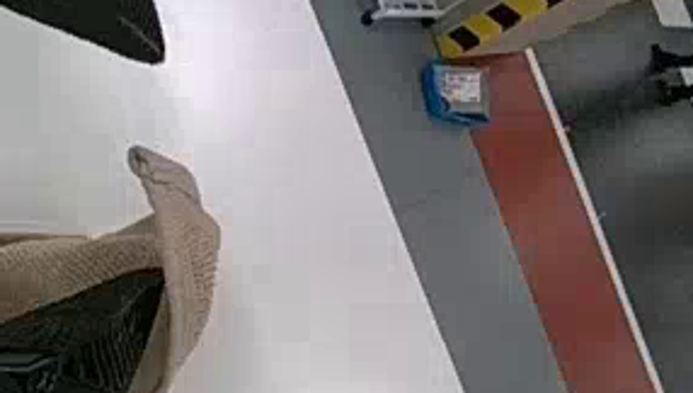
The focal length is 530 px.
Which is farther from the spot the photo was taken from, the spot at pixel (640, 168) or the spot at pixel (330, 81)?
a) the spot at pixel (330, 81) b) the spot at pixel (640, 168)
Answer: b
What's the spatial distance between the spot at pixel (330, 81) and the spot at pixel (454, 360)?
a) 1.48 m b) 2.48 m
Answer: a
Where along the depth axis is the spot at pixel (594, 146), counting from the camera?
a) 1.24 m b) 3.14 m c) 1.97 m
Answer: b
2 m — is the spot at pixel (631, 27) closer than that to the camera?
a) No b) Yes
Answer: a
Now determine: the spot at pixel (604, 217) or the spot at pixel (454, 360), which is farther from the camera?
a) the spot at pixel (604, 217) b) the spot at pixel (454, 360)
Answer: a
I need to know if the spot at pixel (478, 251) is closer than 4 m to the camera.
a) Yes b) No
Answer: a
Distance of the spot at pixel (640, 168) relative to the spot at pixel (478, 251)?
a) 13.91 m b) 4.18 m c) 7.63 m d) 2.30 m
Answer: d
